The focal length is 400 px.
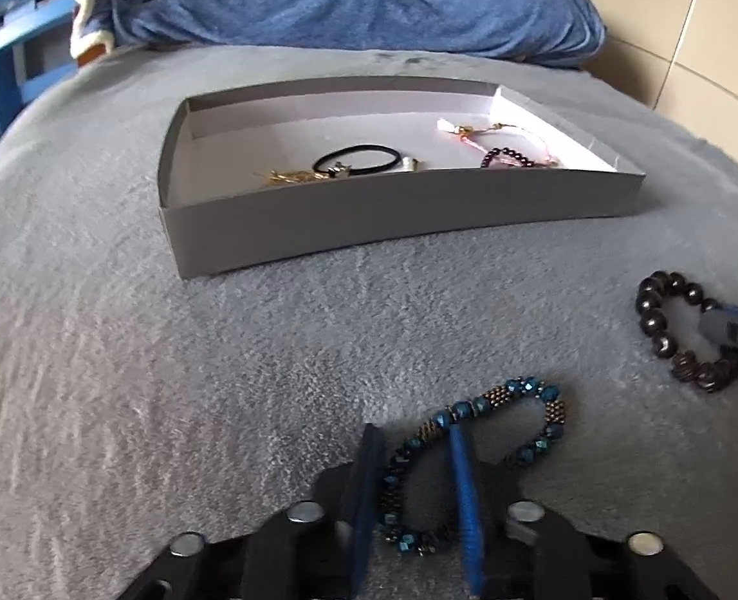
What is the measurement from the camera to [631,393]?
127 millimetres

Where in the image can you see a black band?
(357,160)

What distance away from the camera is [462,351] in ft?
0.460

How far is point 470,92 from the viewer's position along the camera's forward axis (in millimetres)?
335

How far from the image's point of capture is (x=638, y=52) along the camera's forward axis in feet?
3.739

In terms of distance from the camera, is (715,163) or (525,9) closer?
(715,163)

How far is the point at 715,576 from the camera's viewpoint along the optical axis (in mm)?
68

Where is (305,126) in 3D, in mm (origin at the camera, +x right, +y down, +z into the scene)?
(-53, -138, 292)

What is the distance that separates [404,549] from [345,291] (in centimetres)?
10.0

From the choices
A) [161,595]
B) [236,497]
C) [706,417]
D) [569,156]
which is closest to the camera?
[161,595]

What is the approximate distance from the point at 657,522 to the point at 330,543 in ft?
0.349

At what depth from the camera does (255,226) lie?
0.152 metres

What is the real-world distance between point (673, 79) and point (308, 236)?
1682mm

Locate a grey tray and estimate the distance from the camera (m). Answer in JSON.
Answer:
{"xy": [392, 214], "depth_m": 0.174}

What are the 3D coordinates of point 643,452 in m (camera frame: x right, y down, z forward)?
(0.096, 0.053, 0.108)

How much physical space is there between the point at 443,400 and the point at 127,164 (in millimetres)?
282

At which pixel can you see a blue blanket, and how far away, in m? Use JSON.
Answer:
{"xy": [367, 5], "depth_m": 0.754}

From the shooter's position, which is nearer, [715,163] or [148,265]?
[148,265]

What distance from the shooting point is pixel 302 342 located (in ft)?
0.458

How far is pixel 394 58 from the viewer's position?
1.920ft
